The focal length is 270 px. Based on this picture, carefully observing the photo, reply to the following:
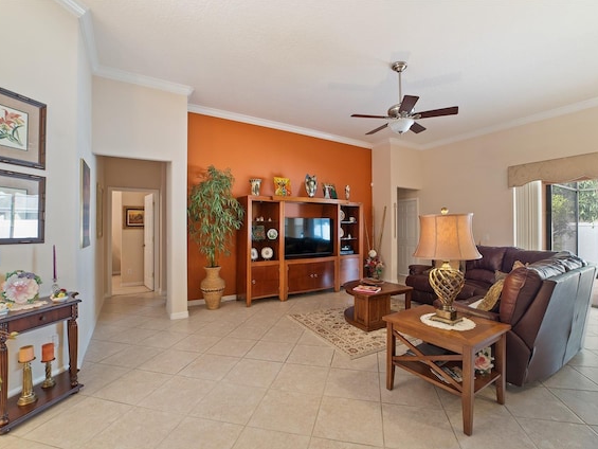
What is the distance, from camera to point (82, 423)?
1.86 meters

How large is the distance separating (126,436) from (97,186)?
348 cm

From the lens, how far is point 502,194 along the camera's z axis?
5181 mm

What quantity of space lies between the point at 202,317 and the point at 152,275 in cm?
238

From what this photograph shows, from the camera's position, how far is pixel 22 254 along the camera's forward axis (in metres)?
2.14

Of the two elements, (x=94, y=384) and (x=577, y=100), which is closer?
(x=94, y=384)

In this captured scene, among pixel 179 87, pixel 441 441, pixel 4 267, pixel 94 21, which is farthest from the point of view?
pixel 179 87

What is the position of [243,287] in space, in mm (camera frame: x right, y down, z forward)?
(-913, 1052, 4615)

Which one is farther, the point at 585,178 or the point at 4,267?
the point at 585,178

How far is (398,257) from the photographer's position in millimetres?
7215

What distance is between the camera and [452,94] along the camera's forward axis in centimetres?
398

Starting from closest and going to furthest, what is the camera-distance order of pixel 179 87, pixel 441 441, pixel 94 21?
1. pixel 441 441
2. pixel 94 21
3. pixel 179 87

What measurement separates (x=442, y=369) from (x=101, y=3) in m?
4.14

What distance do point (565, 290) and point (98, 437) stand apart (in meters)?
3.41

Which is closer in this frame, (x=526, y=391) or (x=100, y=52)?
(x=526, y=391)

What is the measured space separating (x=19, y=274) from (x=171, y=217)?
2037 millimetres

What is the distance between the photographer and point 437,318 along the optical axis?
6.67 feet

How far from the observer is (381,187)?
20.7 feet

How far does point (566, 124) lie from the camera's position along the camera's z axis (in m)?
4.37

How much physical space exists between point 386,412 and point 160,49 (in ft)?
13.3

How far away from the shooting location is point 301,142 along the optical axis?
560 centimetres

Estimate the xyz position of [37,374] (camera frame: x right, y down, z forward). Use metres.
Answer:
(-2.10, 1.20, 2.26)

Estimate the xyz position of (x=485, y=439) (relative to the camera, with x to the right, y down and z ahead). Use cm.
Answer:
(114, 131, 164)
